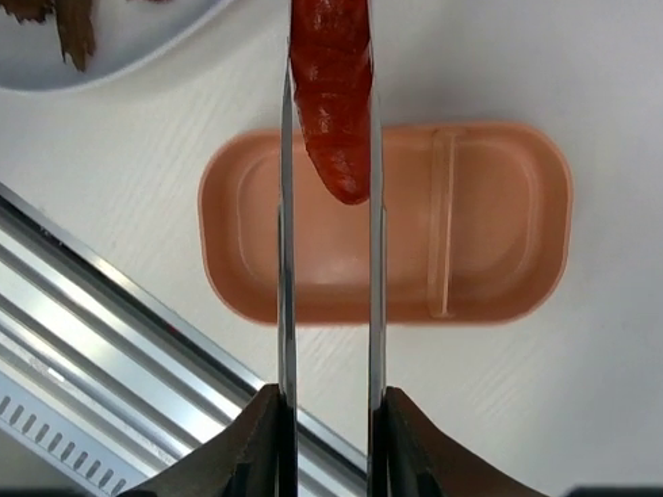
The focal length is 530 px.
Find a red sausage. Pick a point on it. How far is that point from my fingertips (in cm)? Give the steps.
Where the fingertips would meet: at (333, 398), depth ≈ 14.9 cm
Red sausage: at (329, 39), depth ≈ 16.9 cm
Ahead = object depth − fingertip depth = 16.9 − 14.9 = 2.0 cm
Right of the fingertips ≈ -0.2 cm
Down from the fingertips ≈ -11.2 cm
Distance = √(ahead² + right² + down²) = √(2.0² + (-0.2)² + (-11.2)²) = 11.4 cm
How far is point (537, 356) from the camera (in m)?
0.33
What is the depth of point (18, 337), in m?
0.35
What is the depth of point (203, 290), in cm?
33.2
